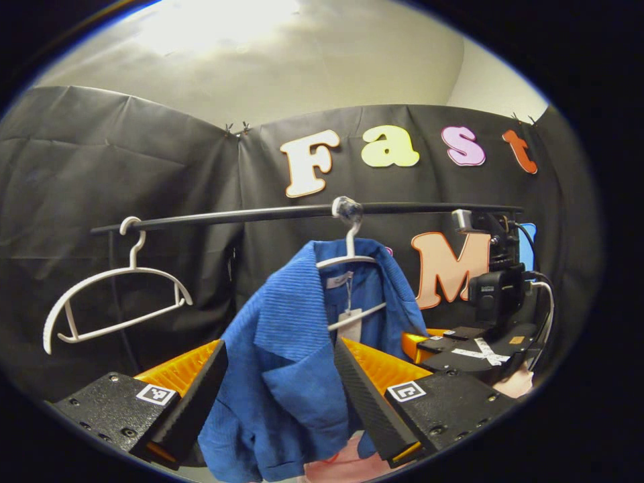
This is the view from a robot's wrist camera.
What distance is the spot at pixel (x=188, y=214) from the camera at, in inches? Format: JSON
Answer: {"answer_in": 25.0}
What's farther from the viewpoint: the spot at pixel (x=210, y=162) or the spot at pixel (x=165, y=325)? Format: JSON
Answer: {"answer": "spot at pixel (x=210, y=162)"}
Would you say the spot at pixel (x=271, y=339) lies more than 4.2 in from where the camera is? Format: JSON
Answer: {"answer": true}
Give me the range from the camera to the spot at pixel (x=297, y=329). Report lengths in inches. Format: JSON
Answer: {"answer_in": 6.4}
please estimate depth for the spot at pixel (x=310, y=328)
Report lengths in inches. Format: JSON
Answer: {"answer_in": 6.6}
At what distance from the camera does the spot at pixel (x=217, y=344) appear, in inches? Format: JSON
Answer: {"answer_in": 4.6}
